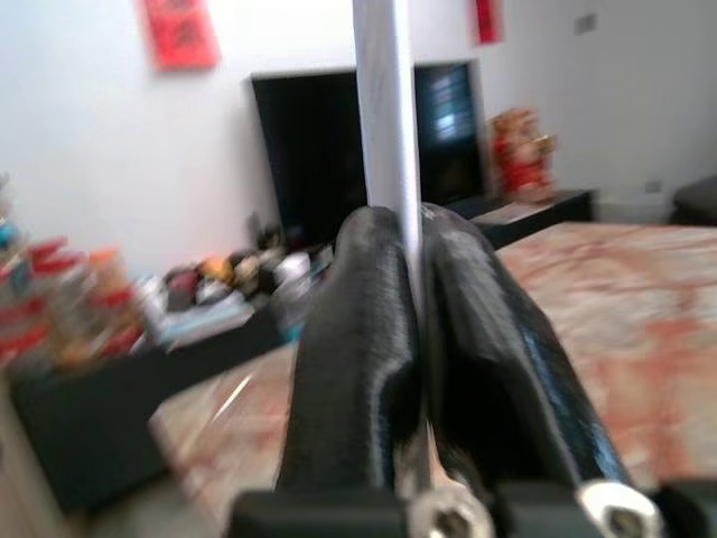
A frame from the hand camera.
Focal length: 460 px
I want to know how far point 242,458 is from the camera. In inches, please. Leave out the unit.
15.3
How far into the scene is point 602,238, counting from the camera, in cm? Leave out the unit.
80.9
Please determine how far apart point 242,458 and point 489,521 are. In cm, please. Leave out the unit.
37.6
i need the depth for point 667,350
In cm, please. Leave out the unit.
42.7
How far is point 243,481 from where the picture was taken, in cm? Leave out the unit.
36.2
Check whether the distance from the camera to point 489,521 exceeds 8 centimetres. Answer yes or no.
no
